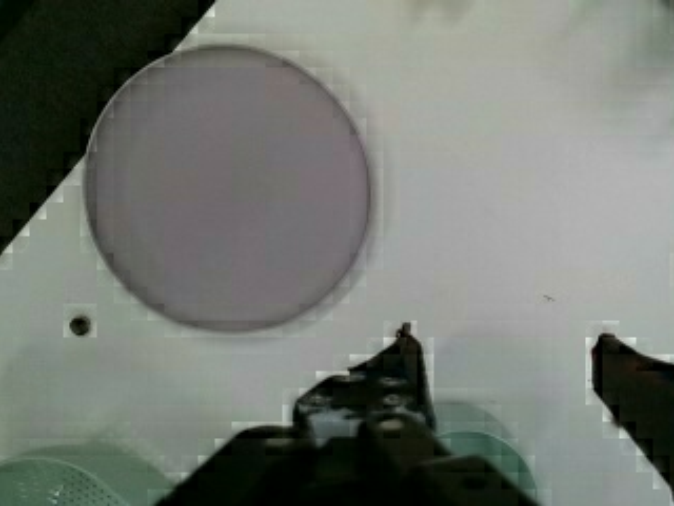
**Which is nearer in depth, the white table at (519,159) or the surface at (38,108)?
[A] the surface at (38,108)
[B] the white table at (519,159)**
B

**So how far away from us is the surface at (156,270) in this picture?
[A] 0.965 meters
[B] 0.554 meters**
B

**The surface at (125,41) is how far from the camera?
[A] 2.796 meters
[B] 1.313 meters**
B

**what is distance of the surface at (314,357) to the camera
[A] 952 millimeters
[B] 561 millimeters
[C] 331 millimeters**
B

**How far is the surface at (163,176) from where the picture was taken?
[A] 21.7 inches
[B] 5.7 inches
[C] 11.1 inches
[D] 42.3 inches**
A

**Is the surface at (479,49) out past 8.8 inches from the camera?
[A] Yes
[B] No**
A

